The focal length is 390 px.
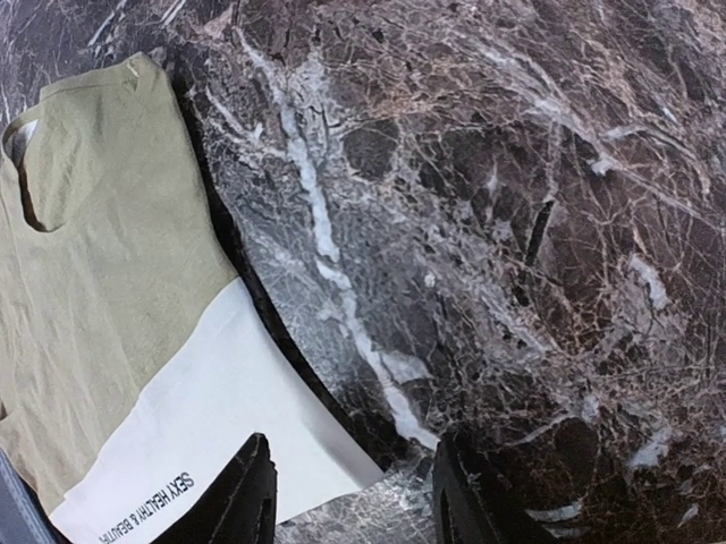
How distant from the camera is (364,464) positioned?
0.348ft

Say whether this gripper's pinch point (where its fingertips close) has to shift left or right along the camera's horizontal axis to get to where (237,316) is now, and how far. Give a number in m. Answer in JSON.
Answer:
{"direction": "left", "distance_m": 0.036}

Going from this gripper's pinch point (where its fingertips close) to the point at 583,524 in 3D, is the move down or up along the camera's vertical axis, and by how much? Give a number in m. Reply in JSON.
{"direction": "down", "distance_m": 0.021}

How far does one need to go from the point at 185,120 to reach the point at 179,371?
93mm

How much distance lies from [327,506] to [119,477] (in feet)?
0.41

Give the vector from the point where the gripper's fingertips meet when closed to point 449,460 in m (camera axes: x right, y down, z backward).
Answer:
(0.022, -0.008, 0.012)

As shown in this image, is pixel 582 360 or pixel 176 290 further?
pixel 176 290

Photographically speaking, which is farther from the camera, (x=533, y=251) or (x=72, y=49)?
(x=72, y=49)

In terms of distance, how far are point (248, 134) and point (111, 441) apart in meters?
0.16

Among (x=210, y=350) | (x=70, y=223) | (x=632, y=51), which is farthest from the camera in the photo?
(x=70, y=223)

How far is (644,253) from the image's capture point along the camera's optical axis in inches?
3.00

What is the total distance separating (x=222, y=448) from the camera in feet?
0.42

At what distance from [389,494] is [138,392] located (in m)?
0.11

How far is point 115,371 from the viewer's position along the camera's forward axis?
0.15 meters

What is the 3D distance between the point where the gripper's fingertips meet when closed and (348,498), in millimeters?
25

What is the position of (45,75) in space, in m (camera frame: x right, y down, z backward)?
(-0.207, -0.133, -0.182)

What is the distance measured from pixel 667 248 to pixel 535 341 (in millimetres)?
42

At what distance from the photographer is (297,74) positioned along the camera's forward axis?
10.9cm

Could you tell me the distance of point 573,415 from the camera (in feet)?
0.28

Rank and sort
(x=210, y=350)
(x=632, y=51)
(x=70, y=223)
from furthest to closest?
(x=70, y=223)
(x=210, y=350)
(x=632, y=51)

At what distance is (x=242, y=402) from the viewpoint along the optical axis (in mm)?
120

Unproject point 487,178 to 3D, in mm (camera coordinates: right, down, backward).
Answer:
(33, -23, -91)

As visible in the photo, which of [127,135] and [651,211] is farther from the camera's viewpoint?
[127,135]

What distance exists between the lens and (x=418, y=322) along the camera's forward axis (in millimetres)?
99

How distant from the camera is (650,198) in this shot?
0.07 m

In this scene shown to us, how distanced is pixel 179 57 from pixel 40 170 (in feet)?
0.44

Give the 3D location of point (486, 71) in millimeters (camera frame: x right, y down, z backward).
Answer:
(35, -52, -89)
